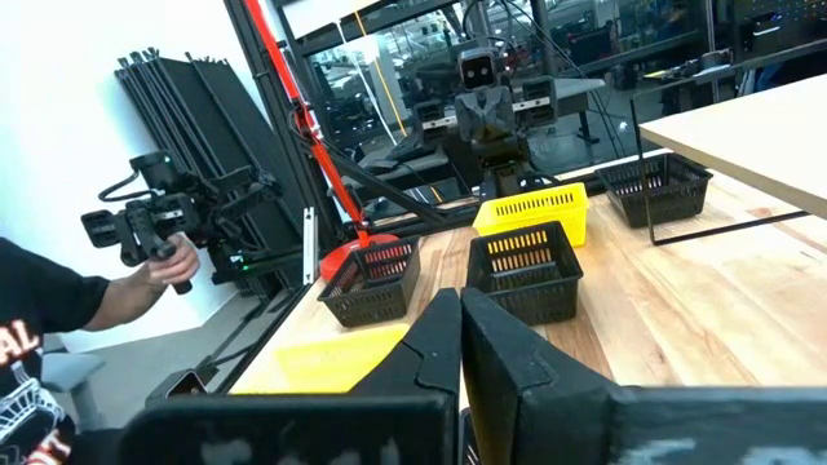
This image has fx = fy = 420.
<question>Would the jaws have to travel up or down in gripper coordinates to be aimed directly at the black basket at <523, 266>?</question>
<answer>Down.</answer>
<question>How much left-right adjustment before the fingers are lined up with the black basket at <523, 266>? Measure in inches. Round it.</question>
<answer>4 in right.</answer>
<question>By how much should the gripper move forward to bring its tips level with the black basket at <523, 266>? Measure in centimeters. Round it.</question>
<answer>~38 cm.</answer>
